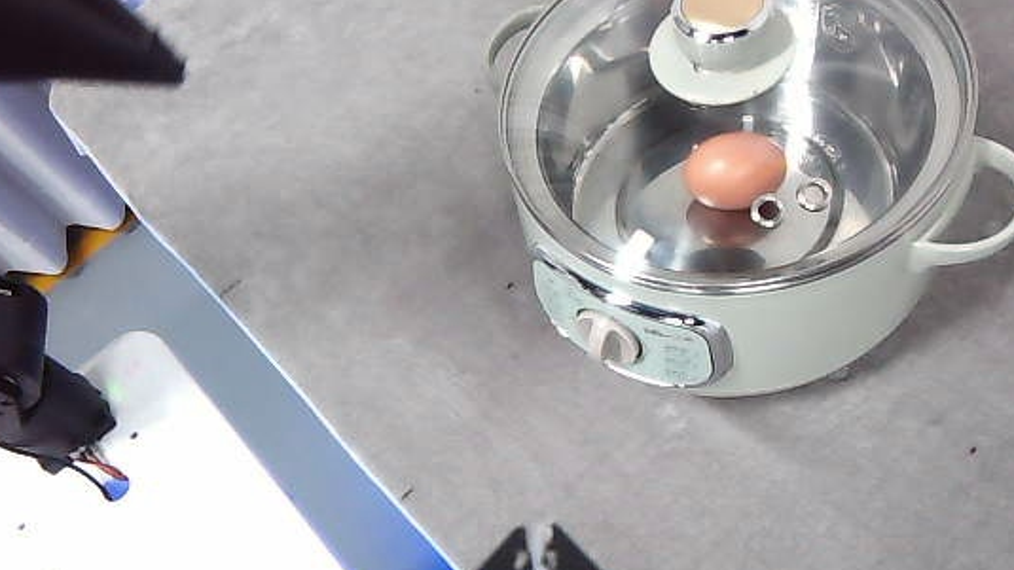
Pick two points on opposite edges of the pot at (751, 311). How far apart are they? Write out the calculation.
Real span ≈ 23.8 cm
Edge pixels: (532, 258), (969, 47)
Span in the image = √((969 − 532)² + (258 − 47)²) = 485 px
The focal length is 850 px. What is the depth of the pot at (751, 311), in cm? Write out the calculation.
Depth = focal length × real span ÷ span in the image = 850 × 23.8 ÷ 485 = 41.7 cm
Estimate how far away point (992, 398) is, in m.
0.486
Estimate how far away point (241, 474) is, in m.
0.548
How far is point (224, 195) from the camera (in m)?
0.656
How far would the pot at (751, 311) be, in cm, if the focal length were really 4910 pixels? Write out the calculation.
Depth = focal length × real span ÷ span in the image = 4910 × 23.8 ÷ 485 = 240.9 cm
